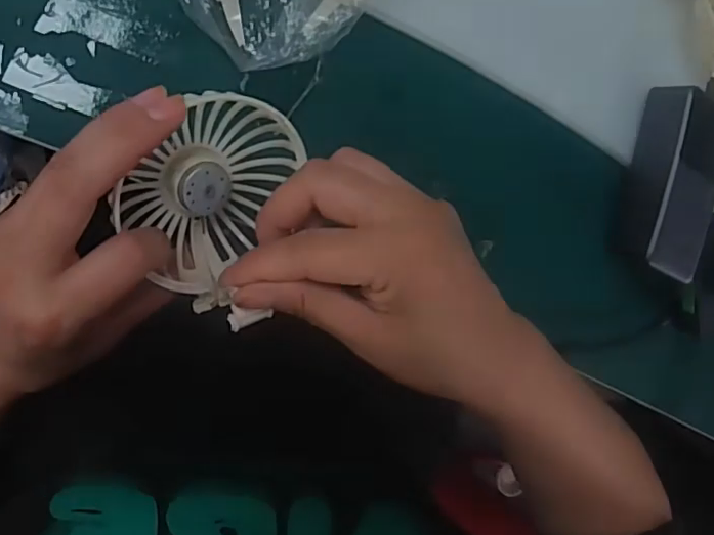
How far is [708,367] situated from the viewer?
45.7 centimetres

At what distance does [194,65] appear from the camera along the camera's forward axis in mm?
331

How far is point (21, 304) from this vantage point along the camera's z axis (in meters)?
0.214

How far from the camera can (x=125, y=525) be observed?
9.16 inches

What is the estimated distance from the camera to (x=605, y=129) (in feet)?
1.374

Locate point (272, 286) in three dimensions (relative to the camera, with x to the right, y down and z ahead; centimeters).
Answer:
(-3.4, 0.8, 25.4)

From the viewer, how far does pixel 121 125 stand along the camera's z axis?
0.217 meters

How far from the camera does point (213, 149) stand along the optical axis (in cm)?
27.4

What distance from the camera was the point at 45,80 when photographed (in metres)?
0.308

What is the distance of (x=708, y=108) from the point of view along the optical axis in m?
0.381
